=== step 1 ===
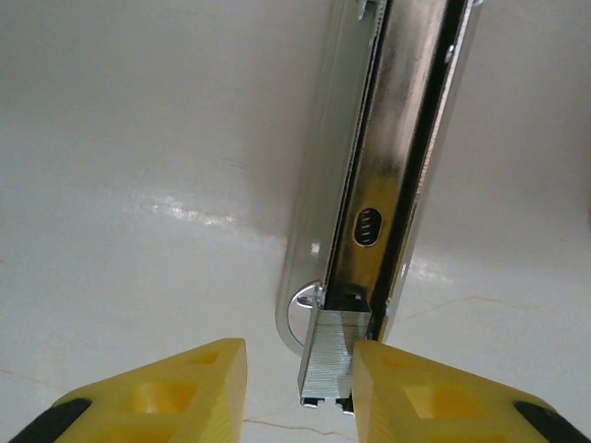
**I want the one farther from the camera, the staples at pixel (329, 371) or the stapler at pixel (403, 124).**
the staples

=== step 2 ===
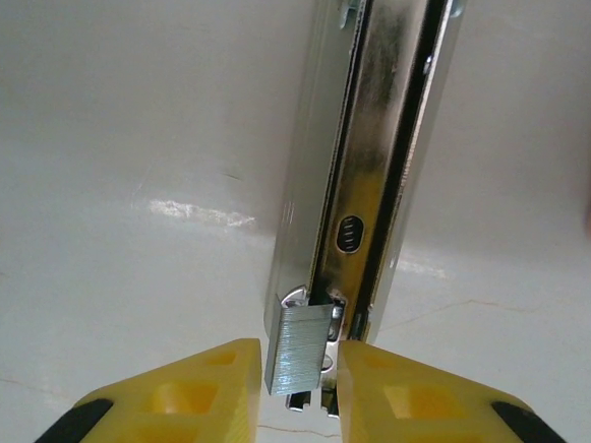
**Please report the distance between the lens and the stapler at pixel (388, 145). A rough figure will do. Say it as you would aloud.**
eight centimetres

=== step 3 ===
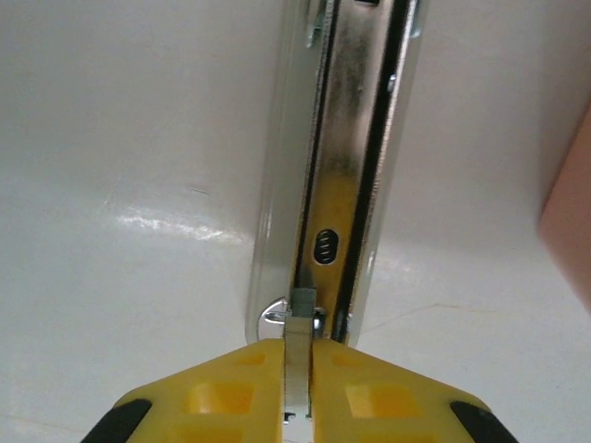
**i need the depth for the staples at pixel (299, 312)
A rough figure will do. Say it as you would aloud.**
nine centimetres

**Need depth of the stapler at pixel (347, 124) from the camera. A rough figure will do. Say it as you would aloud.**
eight centimetres

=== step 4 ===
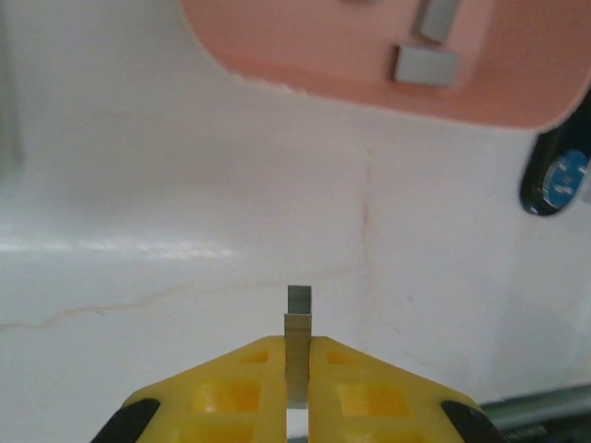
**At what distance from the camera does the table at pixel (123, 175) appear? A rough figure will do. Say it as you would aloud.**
thirteen centimetres

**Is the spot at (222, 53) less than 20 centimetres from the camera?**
yep

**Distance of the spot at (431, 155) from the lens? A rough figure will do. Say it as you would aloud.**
seventeen centimetres

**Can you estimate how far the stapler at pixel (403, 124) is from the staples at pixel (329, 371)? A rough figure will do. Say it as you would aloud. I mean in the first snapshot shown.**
six centimetres

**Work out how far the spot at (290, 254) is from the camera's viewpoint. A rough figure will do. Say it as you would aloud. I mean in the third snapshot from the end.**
twelve centimetres

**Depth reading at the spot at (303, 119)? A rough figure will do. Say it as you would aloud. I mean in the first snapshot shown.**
eleven centimetres

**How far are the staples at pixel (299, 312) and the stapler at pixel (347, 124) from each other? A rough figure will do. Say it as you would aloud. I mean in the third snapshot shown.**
four centimetres

